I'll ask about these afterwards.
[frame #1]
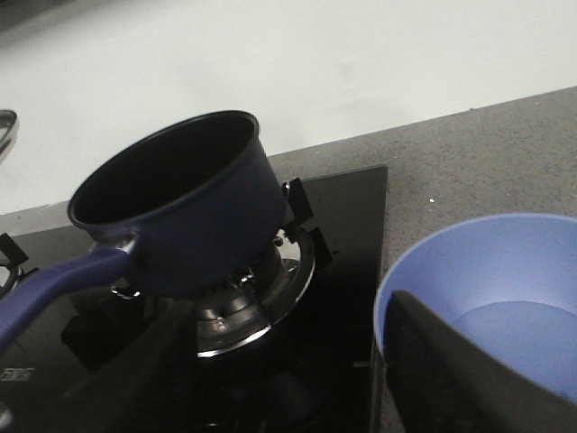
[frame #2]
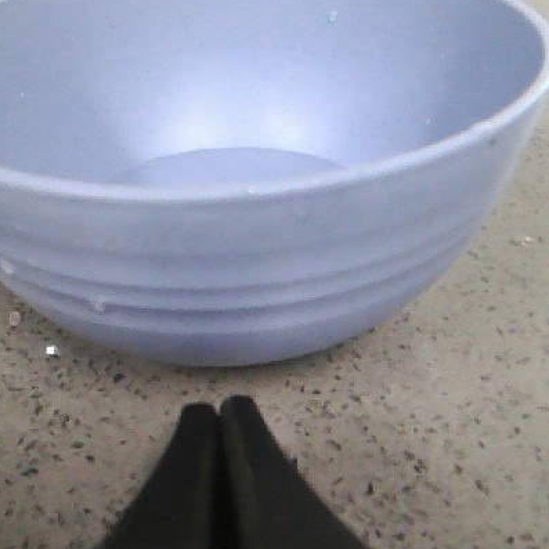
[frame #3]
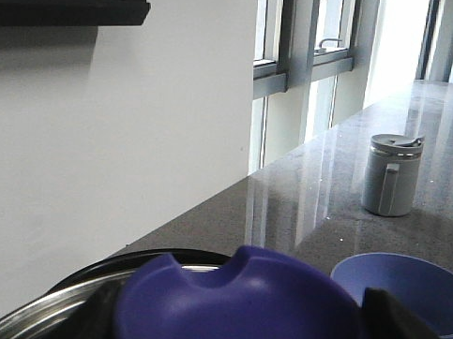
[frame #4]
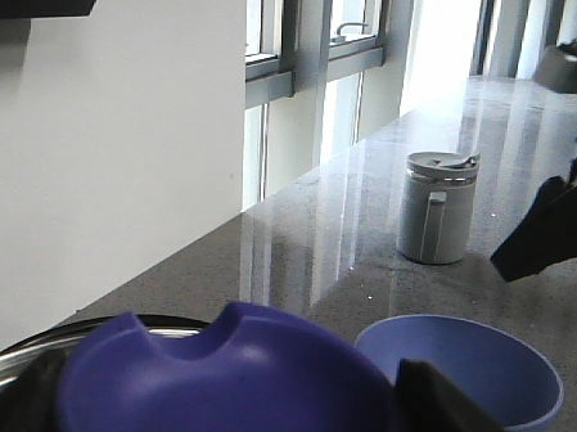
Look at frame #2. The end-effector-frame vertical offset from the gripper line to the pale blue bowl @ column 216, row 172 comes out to 1.9 centimeters up.
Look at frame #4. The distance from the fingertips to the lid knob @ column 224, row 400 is 1.1 centimeters.
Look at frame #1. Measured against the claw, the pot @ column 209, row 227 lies left.
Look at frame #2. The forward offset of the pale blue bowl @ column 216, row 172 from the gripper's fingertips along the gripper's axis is 13.1 centimeters.
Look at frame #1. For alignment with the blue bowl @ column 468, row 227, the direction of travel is right.
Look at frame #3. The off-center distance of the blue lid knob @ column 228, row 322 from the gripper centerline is 0.4 centimeters to the left.
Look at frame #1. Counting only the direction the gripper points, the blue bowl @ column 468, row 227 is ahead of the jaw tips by 17.5 centimeters.
